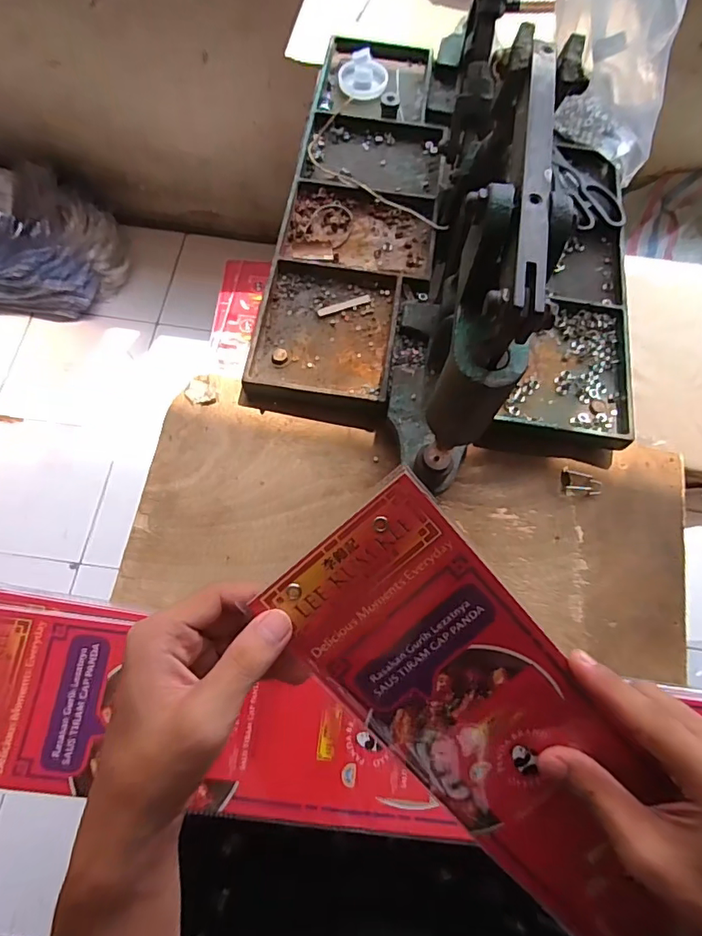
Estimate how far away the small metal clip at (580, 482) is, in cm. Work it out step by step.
Endpoints: (560, 482), (601, 484)
Physical size ≈ 3.6 cm
Size in pixels = √((601 - 560)² + (484 - 482)²) = 41 px
Focal length ≈ 510 px
Distance = focal length × physical size / size in pixels = 510 × 3.6 / 41 = 44.8 cm
